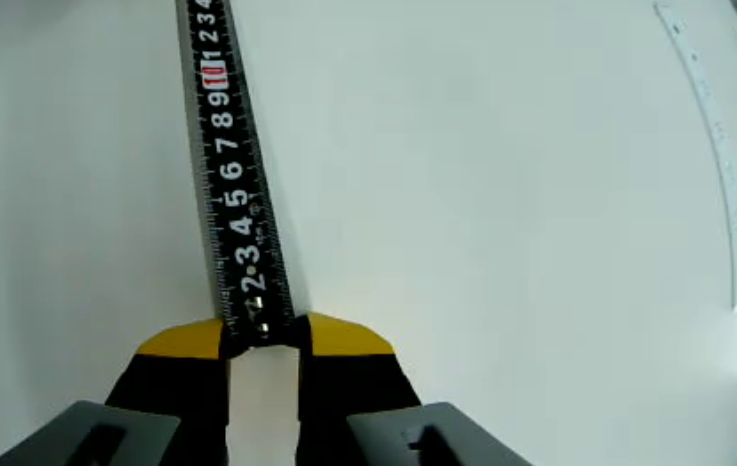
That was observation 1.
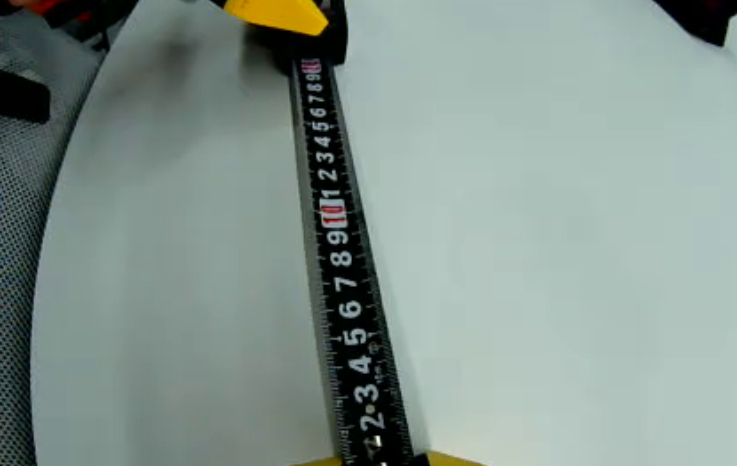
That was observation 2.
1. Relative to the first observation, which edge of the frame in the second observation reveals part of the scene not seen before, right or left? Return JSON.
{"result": "left"}
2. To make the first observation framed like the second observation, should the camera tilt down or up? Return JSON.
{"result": "up"}
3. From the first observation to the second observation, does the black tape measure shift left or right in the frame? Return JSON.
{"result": "right"}
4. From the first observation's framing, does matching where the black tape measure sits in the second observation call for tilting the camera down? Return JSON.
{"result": "no"}
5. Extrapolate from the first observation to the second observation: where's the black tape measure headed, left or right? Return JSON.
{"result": "right"}
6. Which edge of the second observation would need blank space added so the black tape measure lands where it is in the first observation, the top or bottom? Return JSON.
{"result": "bottom"}
